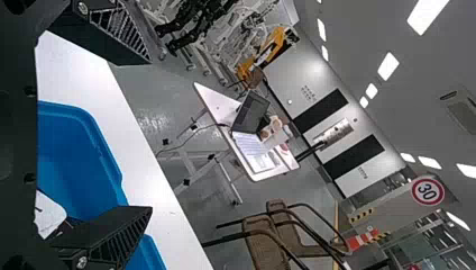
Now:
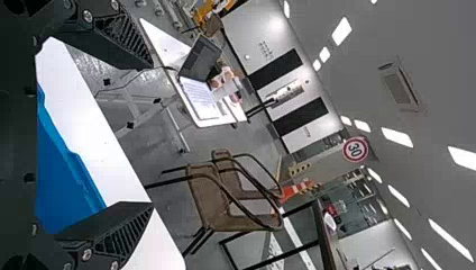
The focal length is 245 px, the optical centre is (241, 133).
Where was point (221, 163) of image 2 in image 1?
[277, 216]
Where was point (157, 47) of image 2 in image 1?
[210, 106]
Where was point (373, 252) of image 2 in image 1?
out of view
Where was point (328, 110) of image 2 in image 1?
[384, 148]
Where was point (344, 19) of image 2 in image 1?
[388, 54]
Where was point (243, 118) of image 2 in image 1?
[295, 166]
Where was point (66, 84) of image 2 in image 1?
[137, 157]
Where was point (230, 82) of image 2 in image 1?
[280, 131]
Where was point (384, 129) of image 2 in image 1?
[461, 166]
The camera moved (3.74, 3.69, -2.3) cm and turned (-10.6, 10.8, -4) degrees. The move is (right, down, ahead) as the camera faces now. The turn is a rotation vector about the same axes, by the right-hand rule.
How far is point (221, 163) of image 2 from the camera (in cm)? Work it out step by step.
In image 1: (277, 216)
Lens distortion: small
With the camera's turn undone = (277, 216) rotated by (10.6, -10.8, 4) degrees = (226, 168)
Disparity in x = 226 - 221 = 5 px, too small to triangulate
Depth by eye ≈ 185.5 cm
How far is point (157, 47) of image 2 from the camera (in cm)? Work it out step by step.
In image 1: (210, 106)
Lens distortion: small
With the camera's turn undone = (210, 106) rotated by (10.6, -10.8, 4) degrees = (163, 52)
Disparity in x = 163 - 157 = 6 px, too small to triangulate
Depth by eye ≈ 116.1 cm
